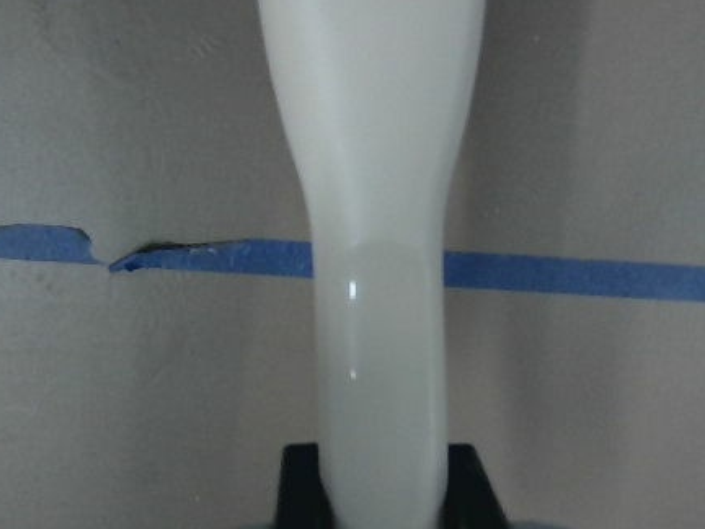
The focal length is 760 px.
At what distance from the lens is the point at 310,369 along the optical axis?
0.206m

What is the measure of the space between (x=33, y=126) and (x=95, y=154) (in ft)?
0.052

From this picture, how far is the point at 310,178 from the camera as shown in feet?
0.420

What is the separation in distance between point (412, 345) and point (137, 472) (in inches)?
4.81

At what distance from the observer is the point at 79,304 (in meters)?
0.197

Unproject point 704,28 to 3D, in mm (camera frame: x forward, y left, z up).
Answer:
(173, -80, 54)

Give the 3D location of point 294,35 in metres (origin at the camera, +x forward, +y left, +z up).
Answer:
(0.119, 0.009, 0.037)

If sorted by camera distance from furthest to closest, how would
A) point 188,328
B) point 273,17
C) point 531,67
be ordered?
point 188,328 → point 531,67 → point 273,17

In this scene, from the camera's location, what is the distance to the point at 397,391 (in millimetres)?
130

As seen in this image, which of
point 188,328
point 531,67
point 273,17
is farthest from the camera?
point 188,328

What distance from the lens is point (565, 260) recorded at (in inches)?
7.67

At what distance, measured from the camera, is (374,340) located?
5.08 inches

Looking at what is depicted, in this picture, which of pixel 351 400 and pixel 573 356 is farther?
pixel 573 356

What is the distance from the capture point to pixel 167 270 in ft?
0.636

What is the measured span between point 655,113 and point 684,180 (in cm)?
1.9

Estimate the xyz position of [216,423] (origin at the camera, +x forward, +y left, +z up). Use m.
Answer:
(0.212, 0.038, -0.044)

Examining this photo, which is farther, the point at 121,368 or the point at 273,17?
the point at 121,368

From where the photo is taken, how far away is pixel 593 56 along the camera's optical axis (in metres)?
0.175

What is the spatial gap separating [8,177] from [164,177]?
0.127 feet

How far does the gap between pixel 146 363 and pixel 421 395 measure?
100 millimetres

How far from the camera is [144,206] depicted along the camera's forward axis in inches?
7.36

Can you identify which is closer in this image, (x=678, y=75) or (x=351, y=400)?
(x=351, y=400)

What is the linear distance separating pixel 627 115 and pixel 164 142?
0.111 meters
